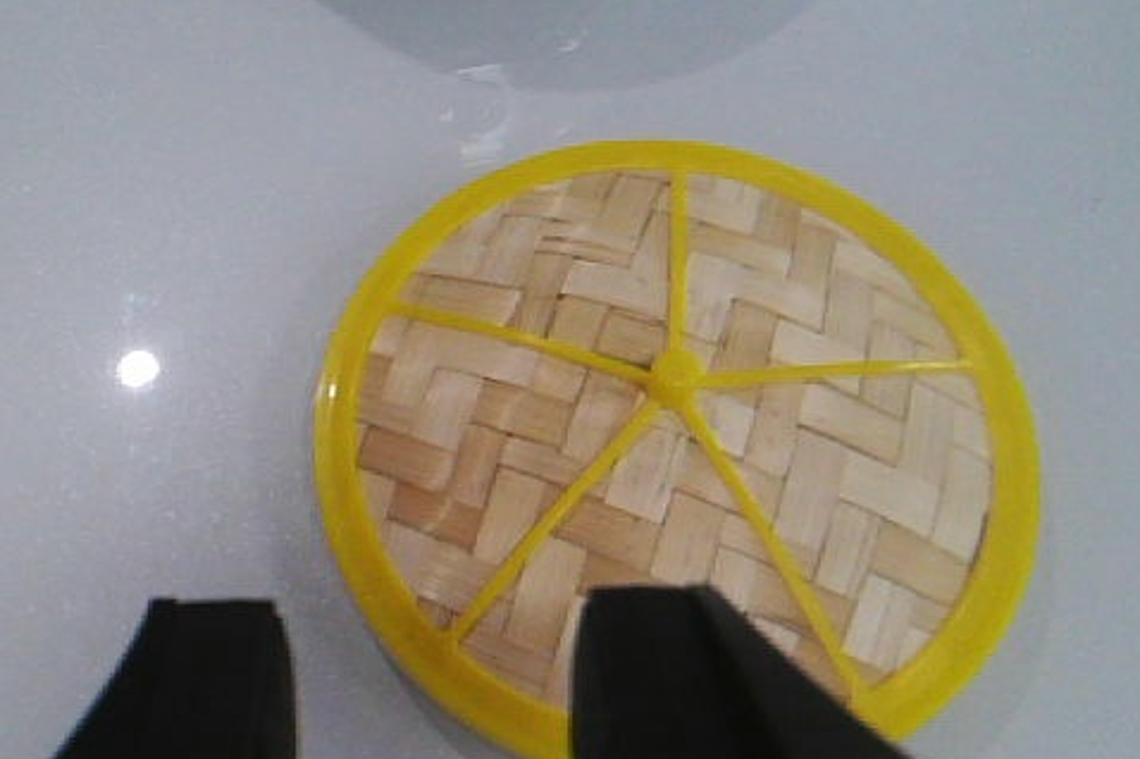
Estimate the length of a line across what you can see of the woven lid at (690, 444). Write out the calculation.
Real size ≈ 21.8 cm
Endpoints: (321, 484), (1025, 409)
Apparent size = √((1025 − 321)² + (484 − 409)²) = 708 px
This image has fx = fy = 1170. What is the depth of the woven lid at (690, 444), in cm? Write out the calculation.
Depth = focal length × real size / apparent size = 1170 × 21.8 / 708 = 36.0 cm
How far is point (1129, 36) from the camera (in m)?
0.455
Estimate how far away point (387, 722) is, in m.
0.348
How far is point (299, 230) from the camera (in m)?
0.434
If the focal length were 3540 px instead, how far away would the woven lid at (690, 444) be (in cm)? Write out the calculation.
Depth = focal length × real size / apparent size = 3540 × 21.8 / 708 = 109.0 cm
